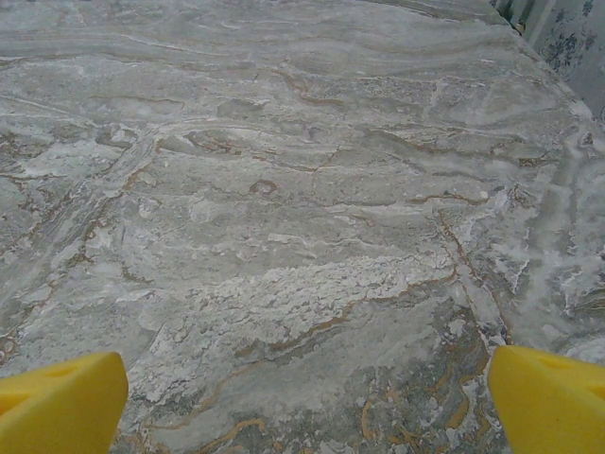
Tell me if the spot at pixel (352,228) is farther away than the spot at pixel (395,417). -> yes
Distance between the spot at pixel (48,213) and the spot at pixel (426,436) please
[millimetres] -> about 207 millimeters
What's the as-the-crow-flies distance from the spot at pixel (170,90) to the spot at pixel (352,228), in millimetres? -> about 173 millimeters
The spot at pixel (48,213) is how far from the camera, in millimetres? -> about 194 millimeters
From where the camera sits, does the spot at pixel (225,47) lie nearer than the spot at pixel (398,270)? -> no
